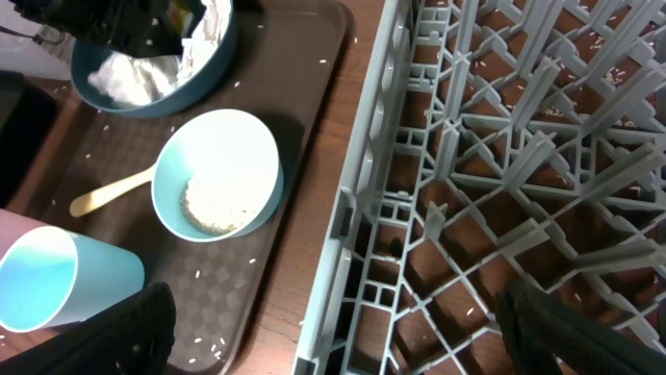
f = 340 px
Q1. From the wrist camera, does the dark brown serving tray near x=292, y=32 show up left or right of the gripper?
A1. left

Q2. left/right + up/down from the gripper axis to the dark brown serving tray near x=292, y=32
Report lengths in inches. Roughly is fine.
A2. left by 2, up by 3

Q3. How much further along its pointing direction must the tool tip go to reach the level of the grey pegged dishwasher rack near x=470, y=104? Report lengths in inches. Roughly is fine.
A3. 9

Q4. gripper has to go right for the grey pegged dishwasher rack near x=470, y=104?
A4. yep

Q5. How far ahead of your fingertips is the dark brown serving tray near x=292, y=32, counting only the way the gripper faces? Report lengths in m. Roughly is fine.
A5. 0.34

